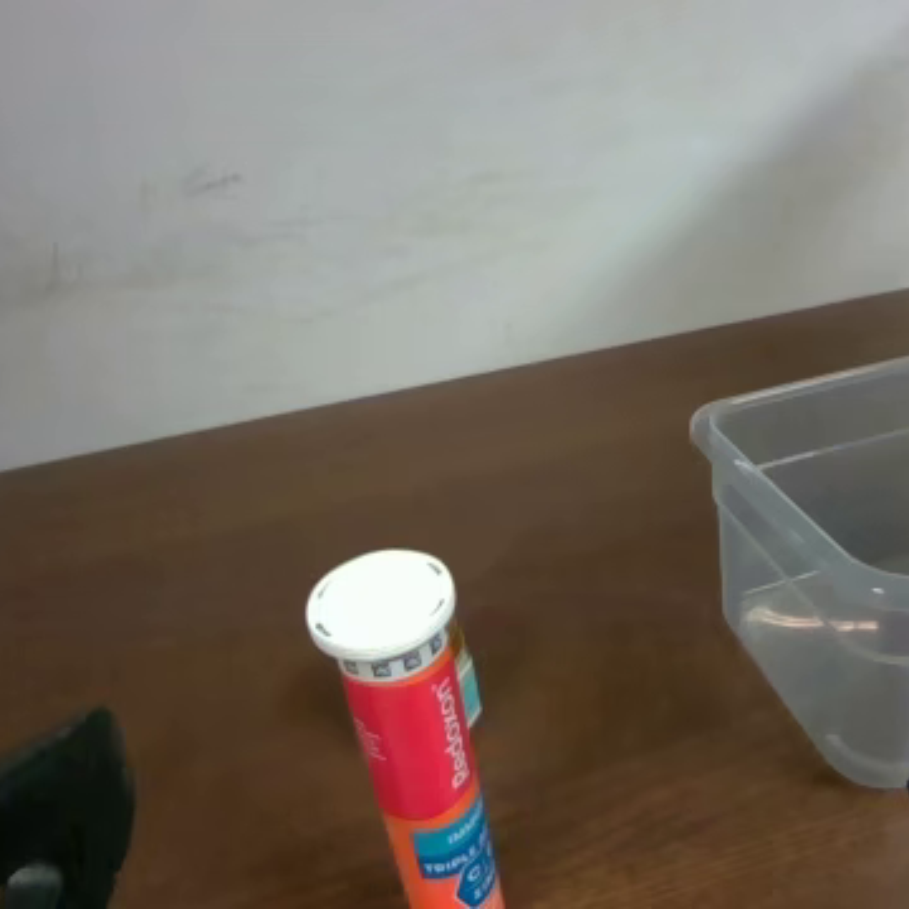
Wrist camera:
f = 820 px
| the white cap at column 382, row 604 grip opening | 0.03 m. |
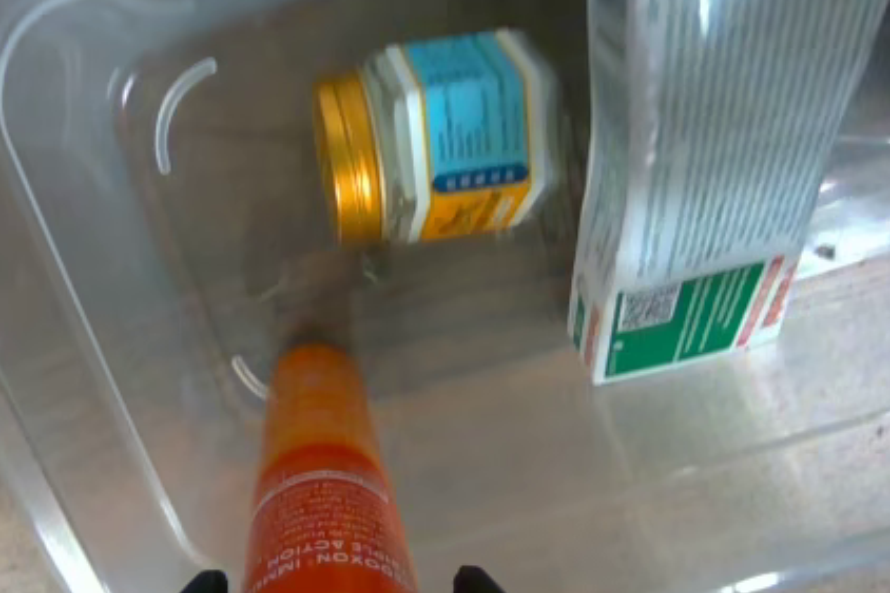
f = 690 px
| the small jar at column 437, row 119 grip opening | 0.05 m. |
